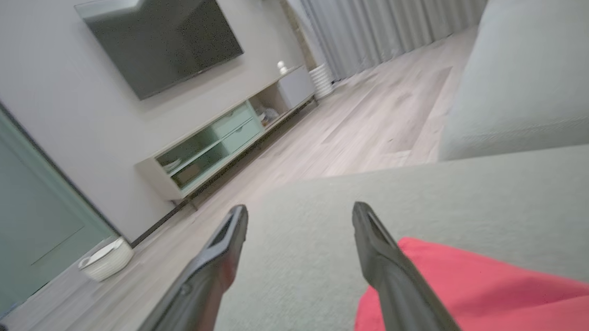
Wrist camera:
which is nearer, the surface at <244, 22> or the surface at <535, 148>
surface at <535, 148>
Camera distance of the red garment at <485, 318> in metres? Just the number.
0.13
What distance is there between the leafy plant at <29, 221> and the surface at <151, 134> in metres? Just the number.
No leafy plant visible
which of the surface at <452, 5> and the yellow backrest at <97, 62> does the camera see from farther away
No yellow backrest in view
